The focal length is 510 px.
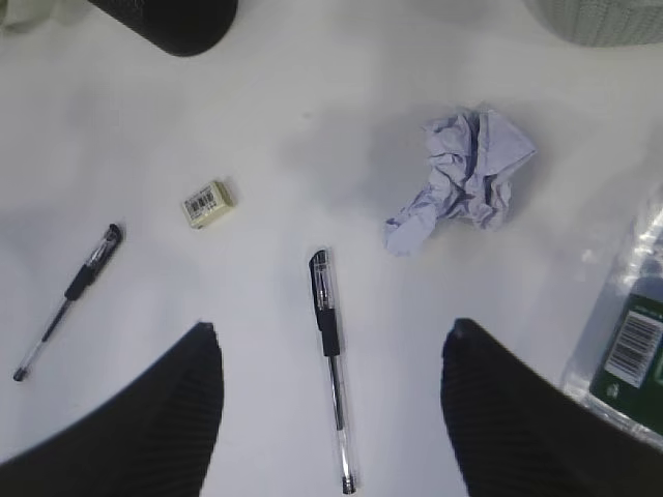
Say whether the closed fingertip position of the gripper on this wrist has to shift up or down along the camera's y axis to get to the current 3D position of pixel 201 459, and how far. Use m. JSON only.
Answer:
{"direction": "down", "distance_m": 0.021}

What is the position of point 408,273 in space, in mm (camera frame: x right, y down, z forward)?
(47, 29, 322)

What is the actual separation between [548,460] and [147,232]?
1.202ft

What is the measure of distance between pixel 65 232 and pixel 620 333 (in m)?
0.40

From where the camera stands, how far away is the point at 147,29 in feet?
1.16

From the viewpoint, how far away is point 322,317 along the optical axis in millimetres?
329

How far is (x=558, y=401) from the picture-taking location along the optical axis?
0.08 m

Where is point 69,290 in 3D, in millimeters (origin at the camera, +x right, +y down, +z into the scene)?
(-205, 48, 398)

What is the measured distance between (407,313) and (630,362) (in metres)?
0.12

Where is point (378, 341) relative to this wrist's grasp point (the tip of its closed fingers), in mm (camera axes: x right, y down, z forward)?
(30, 46, 204)

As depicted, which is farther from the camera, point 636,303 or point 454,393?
point 636,303

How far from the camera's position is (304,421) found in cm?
33.6

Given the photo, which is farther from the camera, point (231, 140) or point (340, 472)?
point (231, 140)

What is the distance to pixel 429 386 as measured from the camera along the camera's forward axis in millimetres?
312

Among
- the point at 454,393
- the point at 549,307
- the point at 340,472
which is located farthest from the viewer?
the point at 340,472

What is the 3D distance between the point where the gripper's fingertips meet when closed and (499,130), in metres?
0.19

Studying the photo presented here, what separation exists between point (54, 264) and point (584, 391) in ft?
1.29

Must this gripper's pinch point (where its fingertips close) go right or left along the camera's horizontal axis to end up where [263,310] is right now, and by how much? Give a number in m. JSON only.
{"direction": "left", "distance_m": 0.048}

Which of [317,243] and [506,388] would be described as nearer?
[506,388]

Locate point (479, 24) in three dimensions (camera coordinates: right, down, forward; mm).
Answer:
(92, -129, 323)

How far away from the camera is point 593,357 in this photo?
0.935ft

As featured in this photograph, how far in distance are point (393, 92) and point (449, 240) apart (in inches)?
4.13

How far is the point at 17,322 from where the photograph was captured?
426 mm

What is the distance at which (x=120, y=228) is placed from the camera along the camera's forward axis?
1.308 feet

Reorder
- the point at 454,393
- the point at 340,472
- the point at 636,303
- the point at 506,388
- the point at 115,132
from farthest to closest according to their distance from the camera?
the point at 115,132 > the point at 340,472 > the point at 636,303 > the point at 454,393 > the point at 506,388

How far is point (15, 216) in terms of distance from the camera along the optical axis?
0.44 metres

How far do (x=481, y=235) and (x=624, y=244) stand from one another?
7.6 cm
